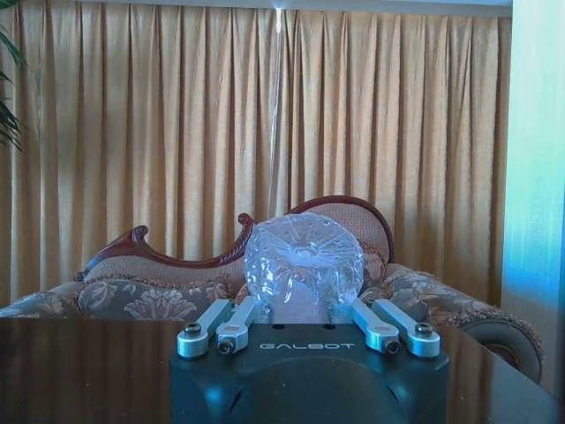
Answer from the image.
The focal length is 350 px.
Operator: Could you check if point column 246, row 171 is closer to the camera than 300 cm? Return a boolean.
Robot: true
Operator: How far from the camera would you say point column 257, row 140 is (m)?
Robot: 2.38
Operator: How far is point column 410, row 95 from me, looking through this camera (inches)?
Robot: 96
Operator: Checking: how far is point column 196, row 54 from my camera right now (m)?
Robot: 2.35
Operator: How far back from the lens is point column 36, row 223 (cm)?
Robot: 236
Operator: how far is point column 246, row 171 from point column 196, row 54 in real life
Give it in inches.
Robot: 34
